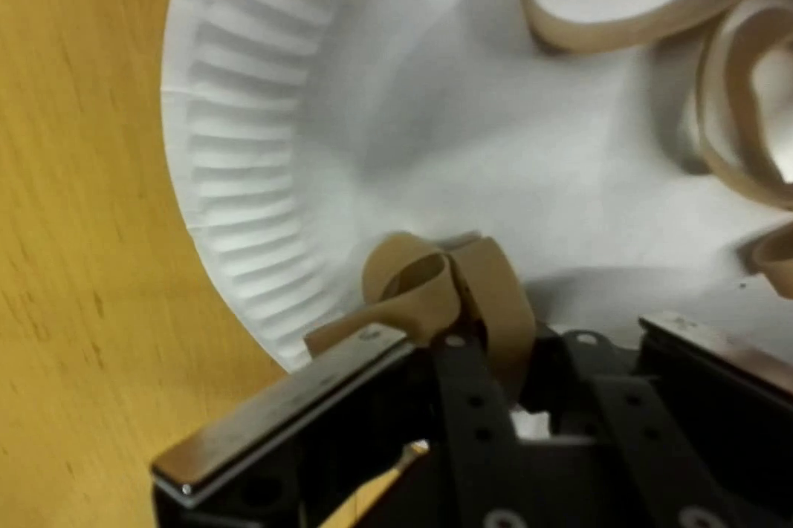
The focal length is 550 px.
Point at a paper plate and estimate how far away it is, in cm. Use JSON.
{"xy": [375, 114], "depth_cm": 13.8}
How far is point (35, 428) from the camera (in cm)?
27.3
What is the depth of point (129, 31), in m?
0.135
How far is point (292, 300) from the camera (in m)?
0.179
